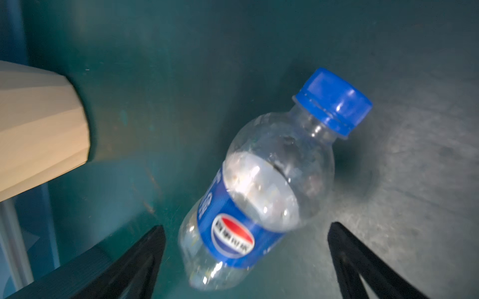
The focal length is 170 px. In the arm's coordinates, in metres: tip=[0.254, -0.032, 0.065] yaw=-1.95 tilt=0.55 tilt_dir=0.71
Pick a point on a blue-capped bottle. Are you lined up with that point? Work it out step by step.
Blue-capped bottle: pixel (243, 226)
Where the gripper would land: (239, 235)
Error right in the picture ≈ 0.004 m
Error up in the picture ≈ 0.008 m
Picture right, in the arm's axes = (cos(yaw), sin(yaw)) = (cos(-1.95), sin(-1.95)) = (-0.370, -0.929)
Picture up, in the arm's axes = (-sin(yaw), cos(yaw)) = (0.929, -0.370)
Move = error right * picture right + error up * picture up = 0.004 * (-0.370, -0.929) + 0.008 * (0.929, -0.370) = (0.006, -0.007) m
Goal = tip + move = (0.254, -0.032) + (0.006, -0.007) = (0.260, -0.039) m
Distance to move = sqrt(0.006^2 + (-0.007)^2) = 0.009 m
Lined up (within 0.02 m)? 0.009 < 0.02, so yes
